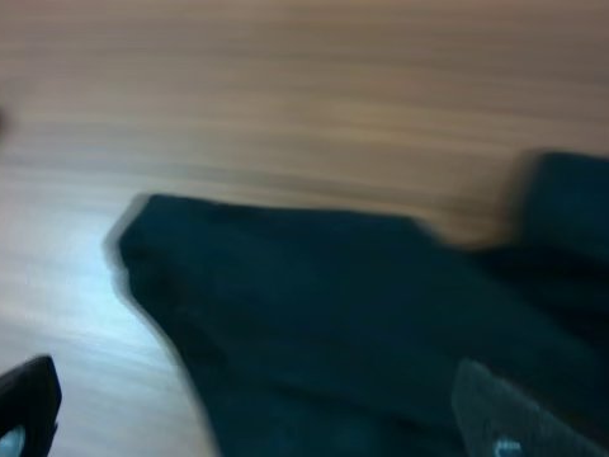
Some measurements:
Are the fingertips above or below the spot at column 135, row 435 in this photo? In the photo, the fingertips are above the spot at column 135, row 435.
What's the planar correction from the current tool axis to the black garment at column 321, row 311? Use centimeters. Go 3.6 cm right and 9.2 cm down.
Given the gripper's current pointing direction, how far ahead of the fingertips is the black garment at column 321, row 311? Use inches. About 6.0 in, forward only.
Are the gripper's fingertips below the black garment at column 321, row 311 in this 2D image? Yes.
